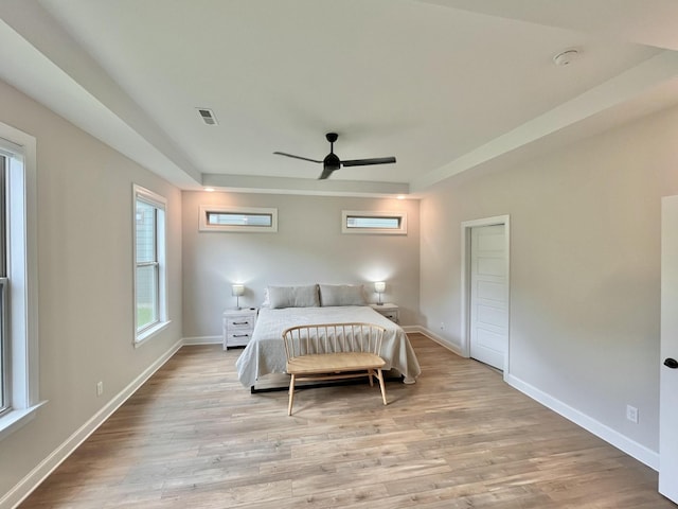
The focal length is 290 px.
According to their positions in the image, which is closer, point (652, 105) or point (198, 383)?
point (652, 105)

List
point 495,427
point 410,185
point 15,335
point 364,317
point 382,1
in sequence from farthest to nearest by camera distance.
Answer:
1. point 410,185
2. point 364,317
3. point 495,427
4. point 15,335
5. point 382,1

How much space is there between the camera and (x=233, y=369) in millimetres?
3945

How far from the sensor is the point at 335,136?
3119mm

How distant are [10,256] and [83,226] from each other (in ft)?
2.22

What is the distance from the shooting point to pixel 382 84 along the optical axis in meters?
2.20

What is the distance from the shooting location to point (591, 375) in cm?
262

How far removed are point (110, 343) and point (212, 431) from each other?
1340 millimetres

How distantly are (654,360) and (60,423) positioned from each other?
4.43m

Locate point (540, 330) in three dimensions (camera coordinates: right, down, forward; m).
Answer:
(2.15, 0.81, 3.14)

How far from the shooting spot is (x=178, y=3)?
147cm

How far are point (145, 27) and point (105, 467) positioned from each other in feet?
9.56

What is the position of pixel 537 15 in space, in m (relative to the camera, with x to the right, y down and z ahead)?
(0.87, -1.05, 1.29)

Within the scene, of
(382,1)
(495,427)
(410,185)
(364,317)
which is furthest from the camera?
(410,185)

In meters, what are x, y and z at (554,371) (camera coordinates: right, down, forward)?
(2.17, 1.18, 2.96)

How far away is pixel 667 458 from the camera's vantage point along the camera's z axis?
1880mm

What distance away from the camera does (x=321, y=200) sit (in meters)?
5.48

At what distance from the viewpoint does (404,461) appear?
2.21 metres

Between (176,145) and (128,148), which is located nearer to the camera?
(128,148)

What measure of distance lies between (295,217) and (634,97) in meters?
4.43

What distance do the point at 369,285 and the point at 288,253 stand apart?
5.39 feet

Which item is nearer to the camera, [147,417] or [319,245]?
[147,417]

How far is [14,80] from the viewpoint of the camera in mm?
1737
